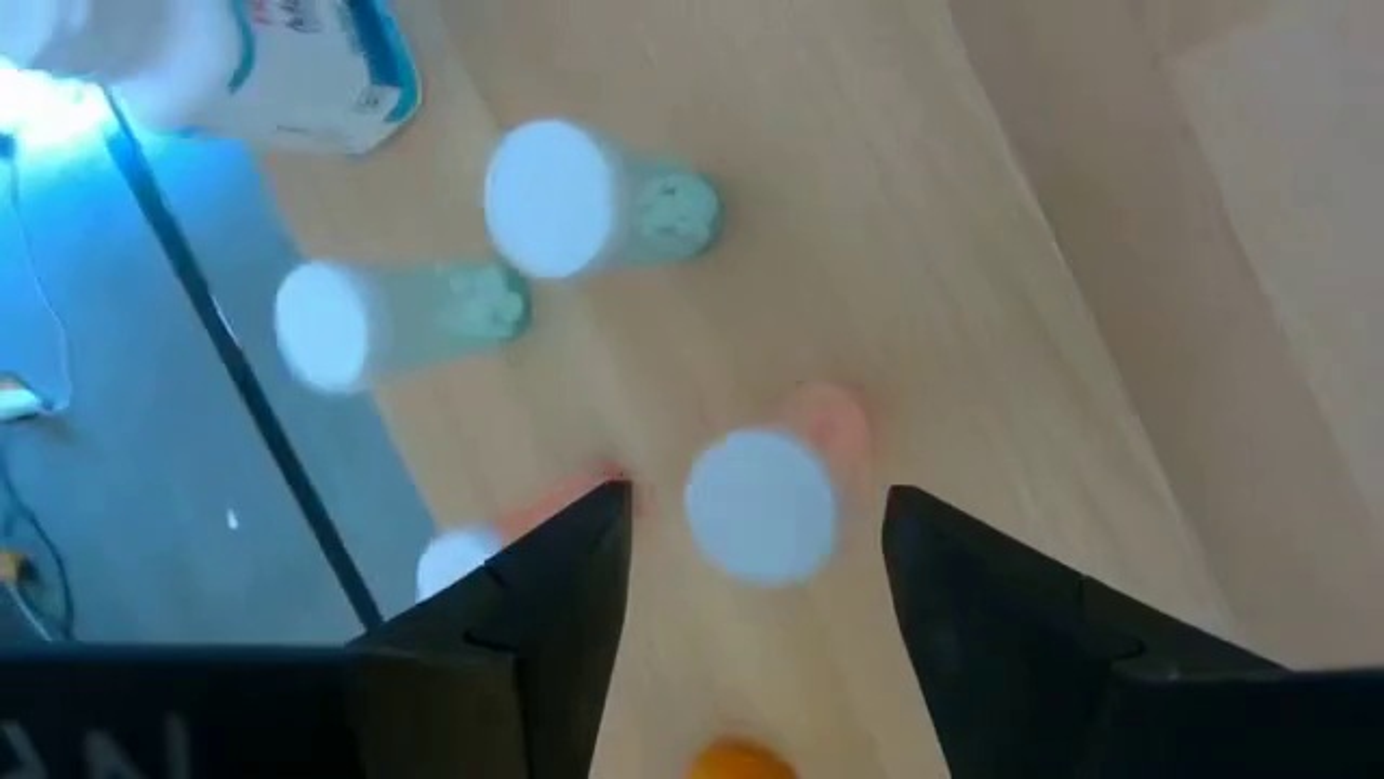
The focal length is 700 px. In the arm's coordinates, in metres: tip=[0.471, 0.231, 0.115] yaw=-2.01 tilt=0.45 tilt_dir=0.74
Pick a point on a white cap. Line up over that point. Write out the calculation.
White cap: at (762, 505)
Going straight down, the gripper lands at: (776, 505)
Offset right in the image ~ -0.002 m
Offset up in the image ~ 0.000 m
Image right, in the arm's axes = (cos(yaw), sin(yaw)) = (cos(-2.01), sin(-2.01)) = (-0.425, -0.905)
Image up, in the arm's axes = (-sin(yaw), cos(yaw)) = (0.905, -0.425)
Move = offset right * image right + offset up * image up = -0.002 * (-0.425, -0.905) + 0.000 * (0.905, -0.425) = (0.001, 0.002) m
Goal = tip + move = (0.471, 0.231) + (0.001, 0.002) = (0.472, 0.233) m
Distance to move = sqrt(0.001**2 + 0.002**2) = 0.002 m
Lined up before the move (within 0.02 m)? 0.002 < 0.02, so yes
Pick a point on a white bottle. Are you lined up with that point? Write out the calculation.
White bottle: at (286, 74)
Going straight down, the gripper lands at: (776, 505)
Offset right in the image ~ -0.121 m
Offset up in the image ~ 0.083 m
Image right, in the arm's axes = (cos(yaw), sin(yaw)) = (cos(-2.01), sin(-2.01)) = (-0.425, -0.905)
Image up, in the arm's axes = (-sin(yaw), cos(yaw)) = (0.905, -0.425)
Move = offset right * image right + offset up * image up = -0.121 * (-0.425, -0.905) + 0.083 * (0.905, -0.425) = (0.127, 0.074) m
Goal = tip + move = (0.471, 0.231) + (0.127, 0.074) = (0.598, 0.305) m
Distance to move = sqrt(0.127**2 + 0.074**2) = 0.147 m
Lined up (within 0.02 m)? 0.147 >= 0.02, so no
